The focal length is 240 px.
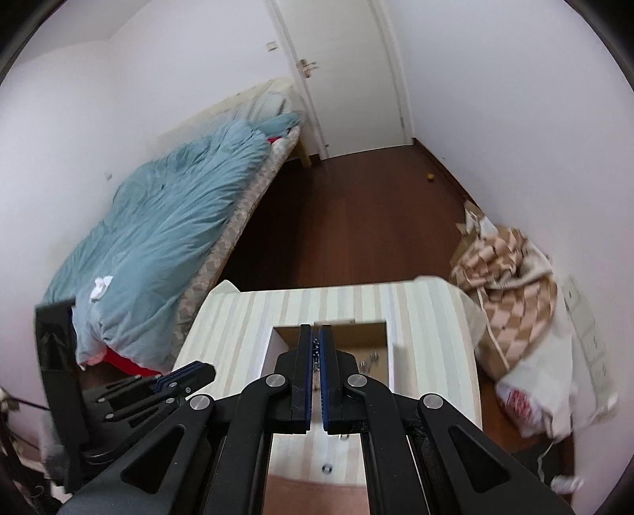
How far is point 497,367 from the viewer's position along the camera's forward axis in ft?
1.659

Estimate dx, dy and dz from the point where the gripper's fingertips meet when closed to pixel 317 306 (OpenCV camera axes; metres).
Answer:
(0.004, 0.033, 0.332)

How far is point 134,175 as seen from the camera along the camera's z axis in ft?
5.085

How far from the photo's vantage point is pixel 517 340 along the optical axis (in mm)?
475

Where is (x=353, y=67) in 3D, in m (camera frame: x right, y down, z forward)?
(0.329, -1.742, 1.557)

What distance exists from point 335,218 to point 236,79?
166.4 cm

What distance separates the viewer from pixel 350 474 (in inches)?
9.36

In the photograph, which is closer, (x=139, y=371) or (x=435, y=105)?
(x=139, y=371)

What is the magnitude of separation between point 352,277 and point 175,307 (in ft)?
2.489

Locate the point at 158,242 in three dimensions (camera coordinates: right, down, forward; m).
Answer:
(-0.441, -0.077, 0.583)

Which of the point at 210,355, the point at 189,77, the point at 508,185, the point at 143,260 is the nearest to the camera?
the point at 210,355

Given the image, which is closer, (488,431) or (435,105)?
(488,431)

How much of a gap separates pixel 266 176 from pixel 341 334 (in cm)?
104.3

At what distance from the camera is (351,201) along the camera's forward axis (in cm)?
155.5

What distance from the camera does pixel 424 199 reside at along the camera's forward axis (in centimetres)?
136.7

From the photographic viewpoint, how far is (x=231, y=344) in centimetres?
45.3

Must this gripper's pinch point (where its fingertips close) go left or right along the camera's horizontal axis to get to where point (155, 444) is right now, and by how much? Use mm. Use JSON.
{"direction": "left", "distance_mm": 46}

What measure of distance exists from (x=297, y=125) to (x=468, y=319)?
1882mm

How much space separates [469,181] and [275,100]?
163.8 centimetres

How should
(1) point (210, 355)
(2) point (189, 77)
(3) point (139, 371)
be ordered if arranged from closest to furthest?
1. (1) point (210, 355)
2. (3) point (139, 371)
3. (2) point (189, 77)

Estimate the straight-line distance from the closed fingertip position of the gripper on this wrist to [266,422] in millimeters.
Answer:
69

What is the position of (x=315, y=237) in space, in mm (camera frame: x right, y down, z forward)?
(3, -183, 1382)

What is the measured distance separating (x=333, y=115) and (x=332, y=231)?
1.320 metres

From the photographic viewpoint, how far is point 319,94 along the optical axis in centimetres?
177.2

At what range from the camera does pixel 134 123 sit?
5.966 ft

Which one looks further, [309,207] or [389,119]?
[389,119]

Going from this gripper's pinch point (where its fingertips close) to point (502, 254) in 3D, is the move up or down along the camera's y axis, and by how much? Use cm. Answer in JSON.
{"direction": "up", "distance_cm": 8.3}
